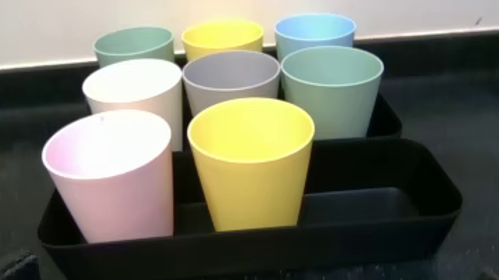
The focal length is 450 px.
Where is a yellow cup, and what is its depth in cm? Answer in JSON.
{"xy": [251, 133], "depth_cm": 31.4}
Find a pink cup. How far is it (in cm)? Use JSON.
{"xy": [107, 153], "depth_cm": 30.2}
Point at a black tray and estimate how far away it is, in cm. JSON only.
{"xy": [381, 201], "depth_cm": 34.0}
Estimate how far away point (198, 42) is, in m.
0.437
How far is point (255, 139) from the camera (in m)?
0.315
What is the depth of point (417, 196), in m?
0.331
